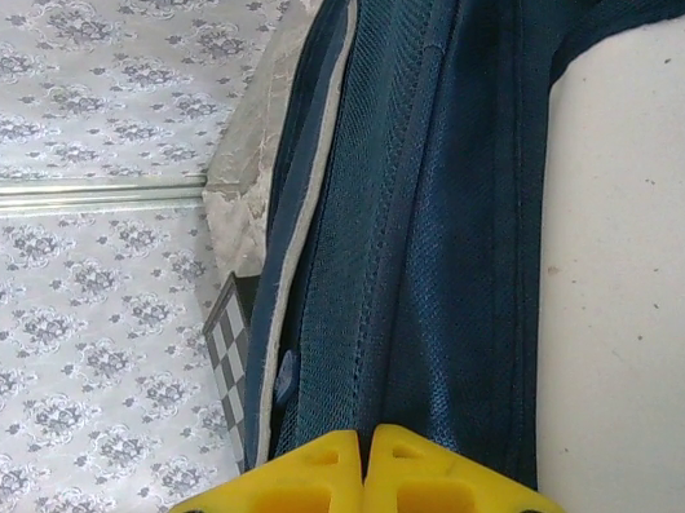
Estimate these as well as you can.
Of point (x=157, y=410) and point (x=467, y=473), which is a longer way from the camera?
[A] point (x=467, y=473)
[B] point (x=157, y=410)

[B]

Report the point-to-point distance between point (x=7, y=318) and point (x=467, y=473).
[A] 72.3 cm
[B] 129.7 cm

[A]

I want to know how far point (x=142, y=278) is from point (x=252, y=173).
[A] 102.8 cm
[B] 199.2 cm
[C] 53.1 cm
[D] 27.4 cm

[D]

How far from the camera would you say point (x=7, y=318) is?
[A] 64.3 cm
[B] 25.7 cm
[C] 40.7 cm

[A]

point (x=252, y=173) vs point (x=278, y=111), which is further away
[A] point (x=252, y=173)
[B] point (x=278, y=111)

[A]

Quick check: how far is point (x=282, y=483) from point (x=278, y=111)?
[A] 70.7 cm
[B] 46.8 cm

[B]

From this vantage point, how far off is point (x=282, y=483)?
[A] 7.1 cm
[B] 14.0 cm

[A]

Is point (x=142, y=278) less than 94 cm out from the lens?
[A] Yes
[B] No

[A]

